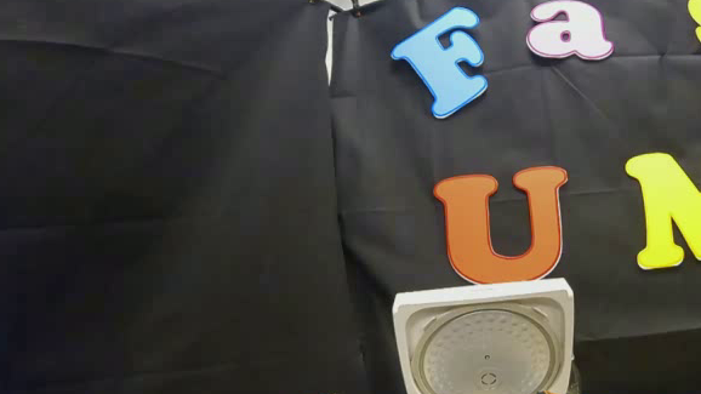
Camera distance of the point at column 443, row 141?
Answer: Estimated at 90.7 centimeters.
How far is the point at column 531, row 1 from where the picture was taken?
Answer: Somewhere near 82.9 centimeters.
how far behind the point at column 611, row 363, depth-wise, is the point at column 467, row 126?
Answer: It's 27.2 centimeters farther away.
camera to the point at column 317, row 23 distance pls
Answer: 103.2 centimeters.
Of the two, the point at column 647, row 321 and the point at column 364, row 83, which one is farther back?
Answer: The point at column 364, row 83 is more distant.
